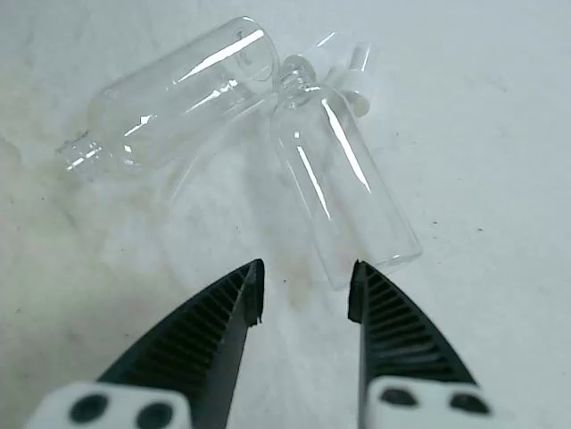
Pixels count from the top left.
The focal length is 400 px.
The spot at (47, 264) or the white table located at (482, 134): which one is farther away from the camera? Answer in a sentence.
Depth comparison of the spot at (47, 264) and the white table located at (482, 134): the farther is the white table located at (482, 134).
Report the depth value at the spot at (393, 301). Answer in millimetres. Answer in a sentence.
Seen from the camera, the spot at (393, 301) lies at a depth of 109mm.
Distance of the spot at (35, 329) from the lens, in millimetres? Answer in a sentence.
The z-distance from the camera to the spot at (35, 329) is 160mm.
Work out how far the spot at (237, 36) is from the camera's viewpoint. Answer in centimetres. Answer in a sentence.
In this image, the depth of the spot at (237, 36) is roughly 25.4cm.
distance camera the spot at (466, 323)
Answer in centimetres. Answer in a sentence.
Along the camera's viewing axis, the spot at (466, 323) is 19.7cm out.
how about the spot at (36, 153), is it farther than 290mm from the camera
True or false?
False
